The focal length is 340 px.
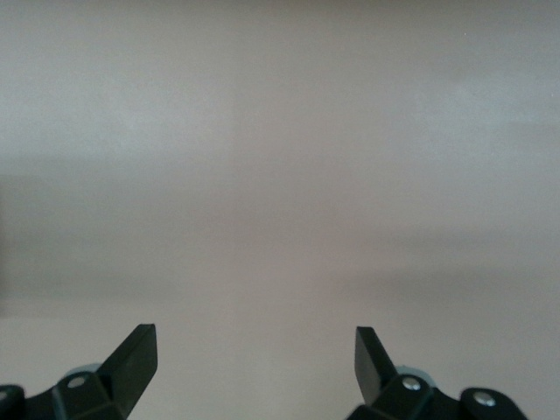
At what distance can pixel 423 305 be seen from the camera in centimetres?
58.5

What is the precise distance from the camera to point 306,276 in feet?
1.903

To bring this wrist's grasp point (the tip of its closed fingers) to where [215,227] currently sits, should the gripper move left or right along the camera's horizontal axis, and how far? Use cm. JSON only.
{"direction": "left", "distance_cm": 10.1}

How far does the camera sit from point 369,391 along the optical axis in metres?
0.127

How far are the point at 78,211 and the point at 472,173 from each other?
66.0 centimetres

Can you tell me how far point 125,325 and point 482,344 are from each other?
634 mm

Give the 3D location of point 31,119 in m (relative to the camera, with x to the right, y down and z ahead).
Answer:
(-0.408, -0.150, 0.547)

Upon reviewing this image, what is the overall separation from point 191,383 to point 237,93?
51.6 cm

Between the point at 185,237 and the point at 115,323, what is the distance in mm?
206

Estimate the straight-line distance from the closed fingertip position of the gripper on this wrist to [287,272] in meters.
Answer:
0.419

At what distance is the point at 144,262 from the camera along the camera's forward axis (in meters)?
0.580

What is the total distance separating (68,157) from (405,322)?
25.08 inches

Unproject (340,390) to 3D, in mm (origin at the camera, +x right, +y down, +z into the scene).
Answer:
(106, 326, 611)

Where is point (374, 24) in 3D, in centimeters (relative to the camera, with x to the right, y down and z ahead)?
(14.2, -28.9, 51.8)

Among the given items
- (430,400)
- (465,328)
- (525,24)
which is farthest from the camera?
(465,328)

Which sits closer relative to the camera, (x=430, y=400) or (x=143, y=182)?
(x=430, y=400)

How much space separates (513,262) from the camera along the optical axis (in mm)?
571

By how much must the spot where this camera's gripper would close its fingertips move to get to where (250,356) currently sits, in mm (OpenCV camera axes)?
(-46, 200, 440)

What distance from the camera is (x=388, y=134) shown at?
21.36 inches

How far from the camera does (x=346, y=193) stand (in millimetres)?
558

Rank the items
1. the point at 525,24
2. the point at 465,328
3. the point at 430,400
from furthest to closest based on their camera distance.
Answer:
1. the point at 465,328
2. the point at 525,24
3. the point at 430,400

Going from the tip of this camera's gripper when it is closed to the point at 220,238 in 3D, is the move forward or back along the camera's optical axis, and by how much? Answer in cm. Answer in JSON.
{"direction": "forward", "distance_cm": 40.8}

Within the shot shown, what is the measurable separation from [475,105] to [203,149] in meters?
0.441

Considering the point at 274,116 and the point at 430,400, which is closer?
the point at 430,400

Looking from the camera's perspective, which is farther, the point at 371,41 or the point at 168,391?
the point at 168,391

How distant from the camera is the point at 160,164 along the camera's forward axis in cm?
55.5

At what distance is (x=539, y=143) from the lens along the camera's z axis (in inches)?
21.30
